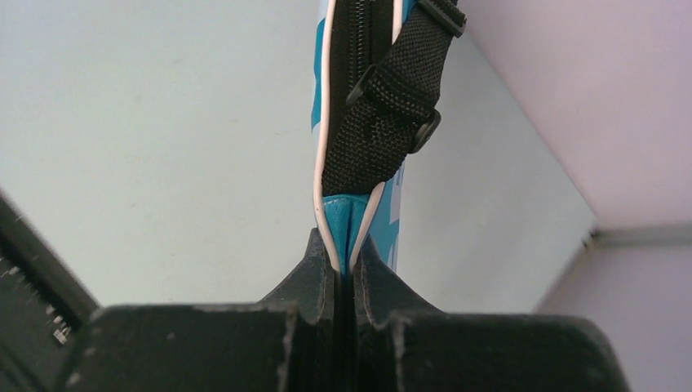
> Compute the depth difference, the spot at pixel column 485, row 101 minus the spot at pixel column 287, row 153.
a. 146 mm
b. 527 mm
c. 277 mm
a. 146 mm
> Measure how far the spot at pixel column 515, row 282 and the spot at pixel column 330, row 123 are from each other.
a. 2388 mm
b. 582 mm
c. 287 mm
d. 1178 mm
b. 582 mm
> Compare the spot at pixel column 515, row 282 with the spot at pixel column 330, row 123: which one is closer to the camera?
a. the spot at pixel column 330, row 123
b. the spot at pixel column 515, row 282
a. the spot at pixel column 330, row 123
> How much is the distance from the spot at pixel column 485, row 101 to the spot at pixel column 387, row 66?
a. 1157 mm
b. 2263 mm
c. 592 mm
c. 592 mm
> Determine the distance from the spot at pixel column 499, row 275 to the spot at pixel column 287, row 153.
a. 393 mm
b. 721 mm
a. 393 mm
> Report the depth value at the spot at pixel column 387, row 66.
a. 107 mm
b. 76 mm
a. 107 mm
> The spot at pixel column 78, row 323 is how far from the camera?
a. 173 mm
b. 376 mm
b. 376 mm
